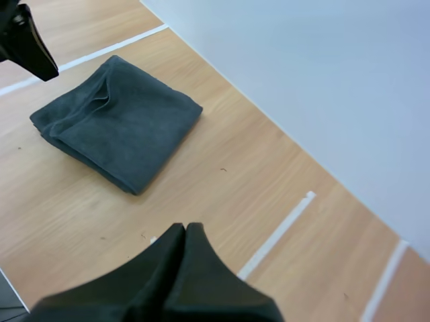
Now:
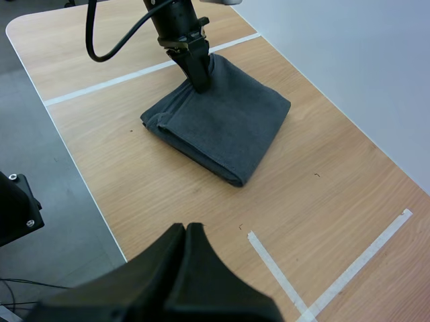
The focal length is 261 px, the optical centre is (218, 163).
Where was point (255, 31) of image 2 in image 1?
[162, 22]
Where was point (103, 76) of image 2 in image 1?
out of view
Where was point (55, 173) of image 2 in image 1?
out of view
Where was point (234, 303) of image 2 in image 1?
on the gripper
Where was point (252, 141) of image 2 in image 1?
[153, 144]
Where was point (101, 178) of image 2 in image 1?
out of view
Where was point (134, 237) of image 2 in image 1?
[25, 264]
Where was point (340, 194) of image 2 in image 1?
[246, 186]
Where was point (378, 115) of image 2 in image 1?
[280, 103]
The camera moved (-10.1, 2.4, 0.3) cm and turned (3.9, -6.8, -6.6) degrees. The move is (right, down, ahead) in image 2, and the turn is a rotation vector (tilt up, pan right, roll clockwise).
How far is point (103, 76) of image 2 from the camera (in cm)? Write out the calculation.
Match in image 1: out of view, so can't triangulate
Estimated depth ≈ 43.2 cm
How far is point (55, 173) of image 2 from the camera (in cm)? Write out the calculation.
Match in image 1: out of view, so can't triangulate
Estimated depth ≈ 105.2 cm
